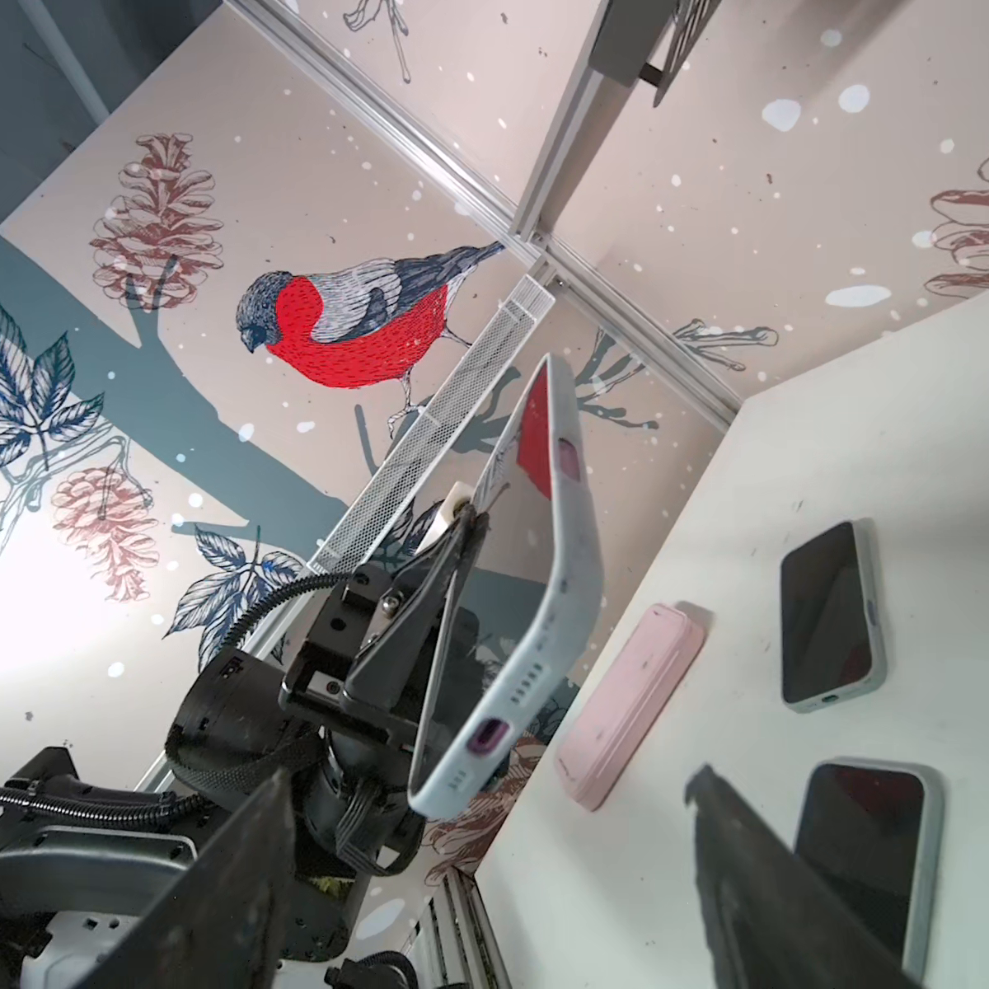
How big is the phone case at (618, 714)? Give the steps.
Physical size ≈ 20.0 cm
Endpoints: (569, 793), (682, 613)
Size in the image = √((682 - 569)² + (793 - 613)²) = 213 px
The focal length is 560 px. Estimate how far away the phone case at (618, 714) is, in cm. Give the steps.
Depth = focal length · physical size / size in the image = 560 · 20.0 / 213 = 52.6 cm
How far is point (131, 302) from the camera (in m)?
0.739
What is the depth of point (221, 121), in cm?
78.6
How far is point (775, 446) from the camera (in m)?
0.667
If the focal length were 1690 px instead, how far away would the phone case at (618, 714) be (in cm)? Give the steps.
Depth = focal length · physical size / size in the image = 1690 · 20.0 / 213 = 158.7 cm
